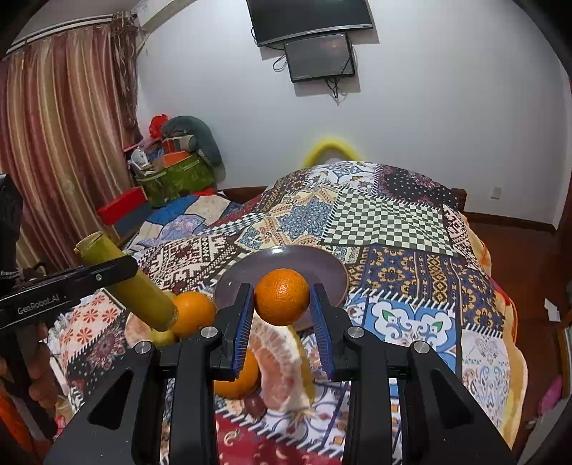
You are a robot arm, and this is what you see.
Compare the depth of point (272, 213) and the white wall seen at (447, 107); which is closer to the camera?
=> point (272, 213)
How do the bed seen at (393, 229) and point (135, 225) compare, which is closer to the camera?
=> bed seen at (393, 229)
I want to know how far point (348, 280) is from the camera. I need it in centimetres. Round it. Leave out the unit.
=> 28
